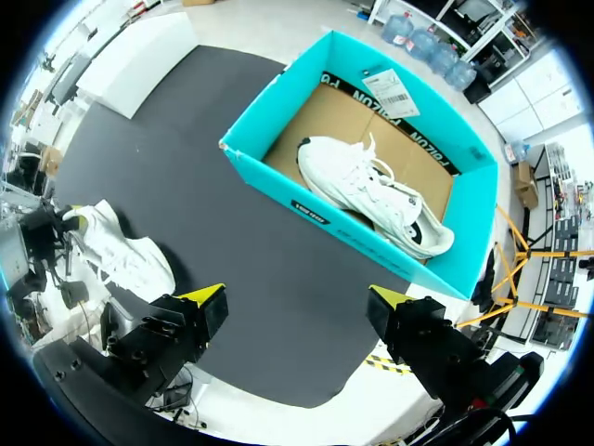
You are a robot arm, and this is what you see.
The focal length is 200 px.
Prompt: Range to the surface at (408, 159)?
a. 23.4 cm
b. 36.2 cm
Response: b

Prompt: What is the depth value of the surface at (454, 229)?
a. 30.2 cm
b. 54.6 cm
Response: a

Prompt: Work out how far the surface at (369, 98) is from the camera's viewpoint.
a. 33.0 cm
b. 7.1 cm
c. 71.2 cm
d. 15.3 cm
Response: a

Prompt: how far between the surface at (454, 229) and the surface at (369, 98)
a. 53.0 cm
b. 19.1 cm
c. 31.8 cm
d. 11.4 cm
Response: c

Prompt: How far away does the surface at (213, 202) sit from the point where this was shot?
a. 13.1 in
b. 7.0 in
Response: a

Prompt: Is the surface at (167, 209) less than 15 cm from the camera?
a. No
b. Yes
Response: a

